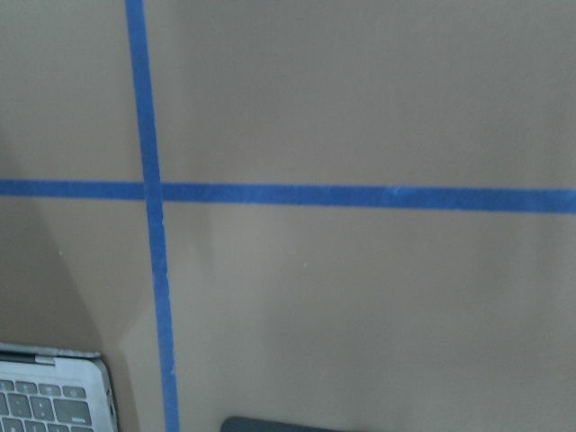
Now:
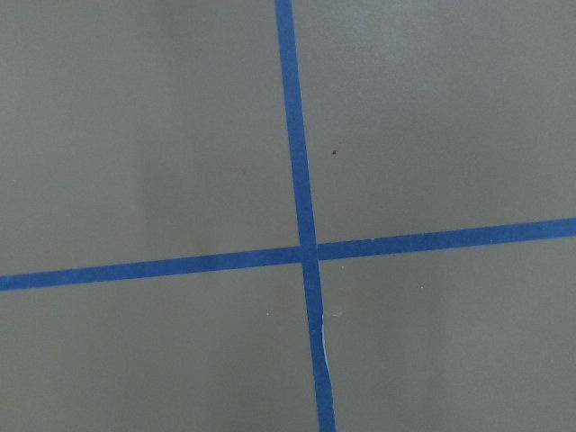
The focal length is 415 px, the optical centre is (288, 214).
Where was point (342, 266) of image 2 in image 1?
out of view
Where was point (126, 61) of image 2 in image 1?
out of view
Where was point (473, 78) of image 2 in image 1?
out of view
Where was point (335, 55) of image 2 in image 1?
out of view
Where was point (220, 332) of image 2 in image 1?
out of view
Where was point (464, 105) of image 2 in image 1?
out of view
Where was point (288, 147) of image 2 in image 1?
out of view
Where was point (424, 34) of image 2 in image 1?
out of view
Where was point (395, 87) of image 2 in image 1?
out of view
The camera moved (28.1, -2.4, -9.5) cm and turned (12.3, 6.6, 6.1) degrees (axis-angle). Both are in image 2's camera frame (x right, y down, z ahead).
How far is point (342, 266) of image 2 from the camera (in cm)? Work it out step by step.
Same point in image 1: out of view, so can't triangulate
Depth by eye ≈ 24.6 cm
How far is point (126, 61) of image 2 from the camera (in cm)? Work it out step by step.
Same point in image 1: out of view, so can't triangulate
Depth by eye ≈ 26.2 cm
